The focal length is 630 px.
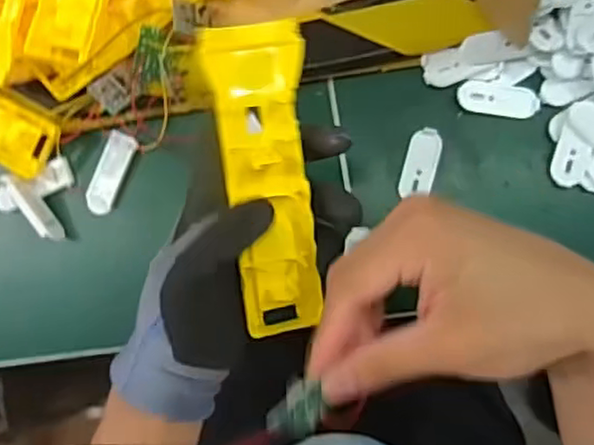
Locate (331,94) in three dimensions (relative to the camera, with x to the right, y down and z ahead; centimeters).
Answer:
(2.3, -8.9, 42.7)

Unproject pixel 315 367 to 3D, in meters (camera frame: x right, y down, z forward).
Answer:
(0.007, 0.063, 0.297)

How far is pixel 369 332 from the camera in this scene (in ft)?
1.03

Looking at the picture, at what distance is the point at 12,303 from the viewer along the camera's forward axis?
45.7 centimetres

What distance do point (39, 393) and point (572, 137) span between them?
0.53 meters

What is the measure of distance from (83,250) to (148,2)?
7.19 inches

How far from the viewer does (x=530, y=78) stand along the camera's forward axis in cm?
40.8

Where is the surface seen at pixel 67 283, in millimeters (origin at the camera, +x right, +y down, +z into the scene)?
(-167, 42, 457)

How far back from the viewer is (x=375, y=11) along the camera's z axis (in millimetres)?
412

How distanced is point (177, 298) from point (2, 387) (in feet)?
1.37

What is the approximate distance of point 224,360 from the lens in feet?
1.20

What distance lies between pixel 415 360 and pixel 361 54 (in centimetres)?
21.1

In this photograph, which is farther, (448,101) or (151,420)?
(448,101)

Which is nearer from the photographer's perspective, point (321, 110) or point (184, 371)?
point (184, 371)

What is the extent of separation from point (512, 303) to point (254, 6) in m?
0.26

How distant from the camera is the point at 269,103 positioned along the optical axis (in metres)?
0.33

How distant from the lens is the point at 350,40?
0.42 meters

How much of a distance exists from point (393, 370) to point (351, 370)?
0.72 inches

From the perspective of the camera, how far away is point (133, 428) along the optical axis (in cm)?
35.0

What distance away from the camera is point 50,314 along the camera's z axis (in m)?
0.46
